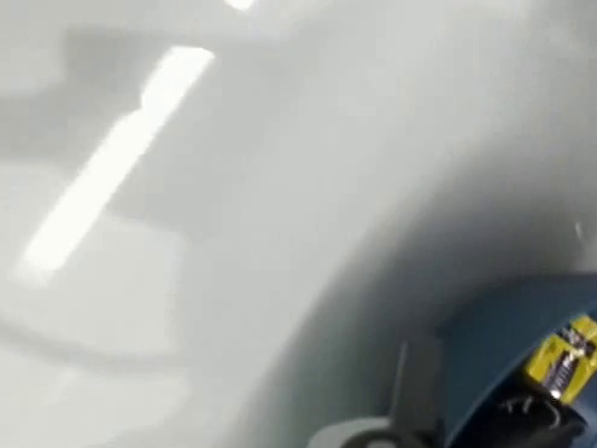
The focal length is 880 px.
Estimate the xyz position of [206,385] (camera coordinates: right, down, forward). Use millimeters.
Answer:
(-28, 51, 288)

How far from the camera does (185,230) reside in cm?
26.7

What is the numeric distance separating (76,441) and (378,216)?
0.113 m

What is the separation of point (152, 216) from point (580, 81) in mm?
151

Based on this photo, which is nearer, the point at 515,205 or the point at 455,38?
the point at 455,38

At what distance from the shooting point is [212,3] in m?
0.246

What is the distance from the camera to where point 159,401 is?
284 mm

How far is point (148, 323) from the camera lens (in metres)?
0.273

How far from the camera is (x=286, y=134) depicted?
0.877ft

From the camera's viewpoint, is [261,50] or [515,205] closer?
[261,50]

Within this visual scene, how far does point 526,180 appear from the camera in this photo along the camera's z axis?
307 mm

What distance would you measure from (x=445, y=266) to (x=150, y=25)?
0.126 meters

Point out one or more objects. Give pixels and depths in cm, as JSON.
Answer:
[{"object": "packet", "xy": [573, 356], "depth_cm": 31.0}]

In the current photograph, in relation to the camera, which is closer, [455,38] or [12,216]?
[12,216]

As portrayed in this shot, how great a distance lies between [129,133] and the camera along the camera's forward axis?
25.1 cm

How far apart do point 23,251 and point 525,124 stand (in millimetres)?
160

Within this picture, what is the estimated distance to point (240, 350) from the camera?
28.8cm

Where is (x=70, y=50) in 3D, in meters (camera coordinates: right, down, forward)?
(-0.055, -0.043, 0.238)
